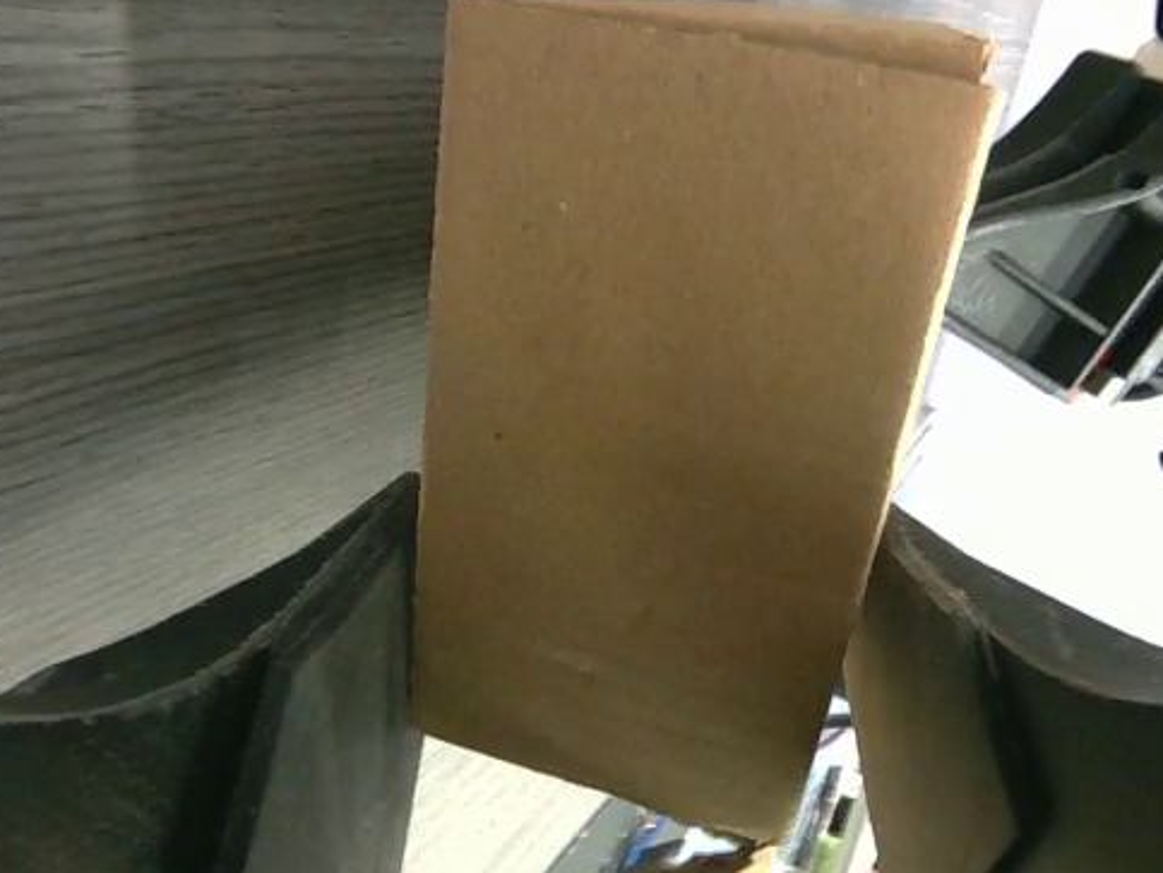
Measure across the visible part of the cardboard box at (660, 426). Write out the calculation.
Real size ≈ 5.2 cm
Edge pixels: (428, 412), (900, 442)
Apparent size = √((900 - 428)² + (442 - 412)²) = 473 px
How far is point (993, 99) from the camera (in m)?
0.087
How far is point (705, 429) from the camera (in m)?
0.102
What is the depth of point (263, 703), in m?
0.072
